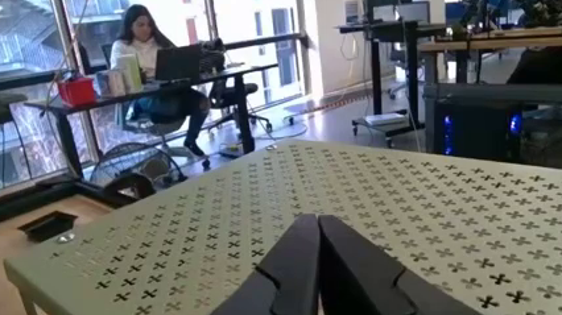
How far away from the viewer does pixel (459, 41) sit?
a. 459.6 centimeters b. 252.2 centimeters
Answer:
b. 252.2 centimeters
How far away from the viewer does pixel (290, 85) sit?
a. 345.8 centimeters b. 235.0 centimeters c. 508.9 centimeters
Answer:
c. 508.9 centimeters
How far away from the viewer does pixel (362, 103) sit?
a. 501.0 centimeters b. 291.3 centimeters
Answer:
a. 501.0 centimeters
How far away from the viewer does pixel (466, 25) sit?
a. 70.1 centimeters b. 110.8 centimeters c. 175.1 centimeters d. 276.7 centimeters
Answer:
d. 276.7 centimeters
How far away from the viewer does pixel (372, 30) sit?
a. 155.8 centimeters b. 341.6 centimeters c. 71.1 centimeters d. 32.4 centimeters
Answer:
b. 341.6 centimeters
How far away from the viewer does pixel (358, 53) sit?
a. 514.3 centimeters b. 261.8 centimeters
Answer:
a. 514.3 centimeters
